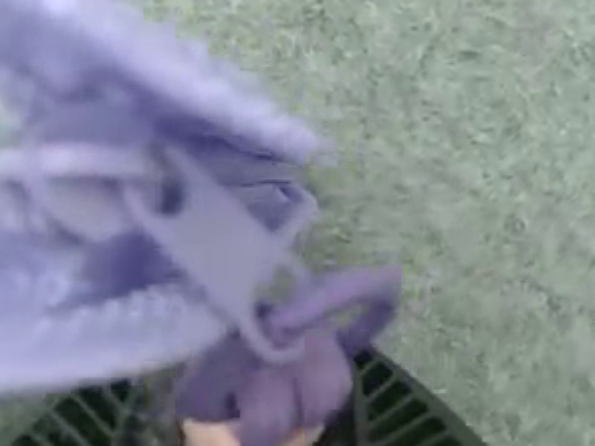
(1) Compare pixel (103, 170) with pixel (428, 235): which one is closer to the camera?
Solution: pixel (103, 170)
(2) How much farther than pixel (160, 204) is pixel (428, 319) from the camera in cm?
Solution: 15.5 centimetres
(3) How far apart are pixel (160, 204) and pixel (527, 63) in real space, point to point in cm?
Solution: 21.6 centimetres
(4) How far is pixel (448, 45) from where the picture was taken in cm?
Solution: 29.4 centimetres
(5) Please report the distance between the lens and pixel (323, 9). Report lengths in cm.
Solution: 29.3 centimetres
